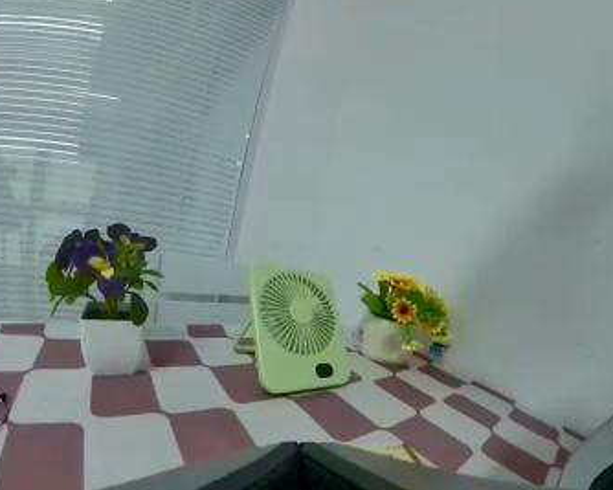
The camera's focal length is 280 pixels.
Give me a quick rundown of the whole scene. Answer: A light green fan stands on a checkered surface between two potted flower arrangements, purple on the left and yellow-orange on the right. Behind them are a plain pale wall and a window with horizontal blinds. Dark gripper parts show at the bottom edge.
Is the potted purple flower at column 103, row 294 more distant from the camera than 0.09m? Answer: Yes.
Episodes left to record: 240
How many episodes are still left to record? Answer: 240 episodes
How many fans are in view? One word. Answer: One
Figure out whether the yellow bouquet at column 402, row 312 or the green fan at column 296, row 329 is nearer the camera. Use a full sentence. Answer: Comparing the green fan at column 296, row 329 and the yellow bouquet at column 402, row 312, the smaller distance from the camera belongs to the green fan.
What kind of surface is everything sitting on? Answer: It's a flat surface with a wavy checkered pattern in white and dusty reddish-brown.
